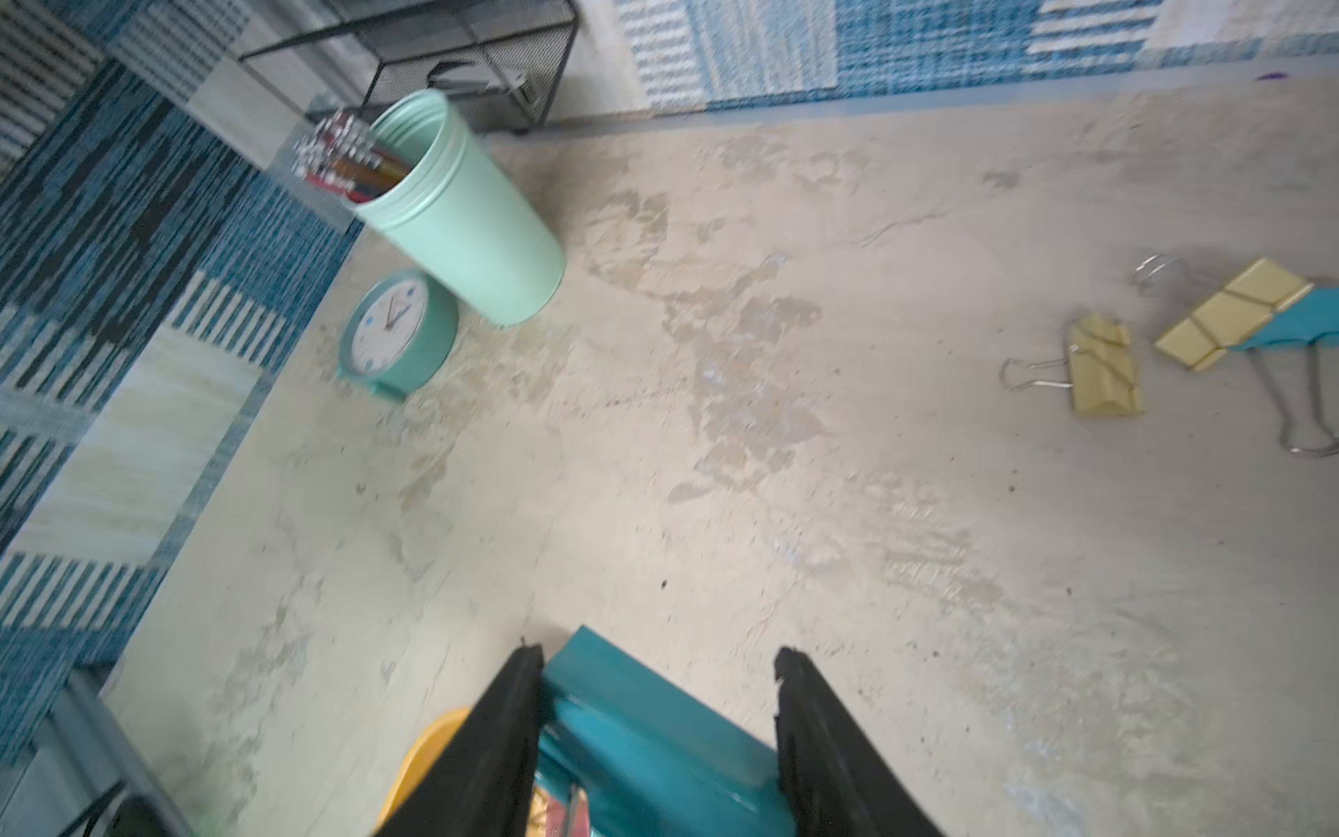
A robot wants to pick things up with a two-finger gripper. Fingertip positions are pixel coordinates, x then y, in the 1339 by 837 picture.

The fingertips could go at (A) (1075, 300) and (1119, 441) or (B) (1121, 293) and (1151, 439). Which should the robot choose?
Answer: A

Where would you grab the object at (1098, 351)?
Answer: [[1099, 299], [1103, 439]]

